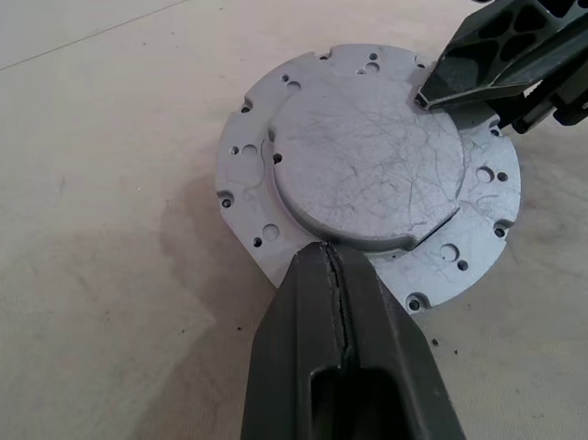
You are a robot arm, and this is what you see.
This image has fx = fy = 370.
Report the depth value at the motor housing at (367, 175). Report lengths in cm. 10.8 cm or so.
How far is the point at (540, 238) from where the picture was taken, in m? About 0.153 m.
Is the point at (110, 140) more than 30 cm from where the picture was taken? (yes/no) No
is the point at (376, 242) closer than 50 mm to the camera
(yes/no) No
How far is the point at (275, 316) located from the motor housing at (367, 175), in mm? My estimate is 59 mm.
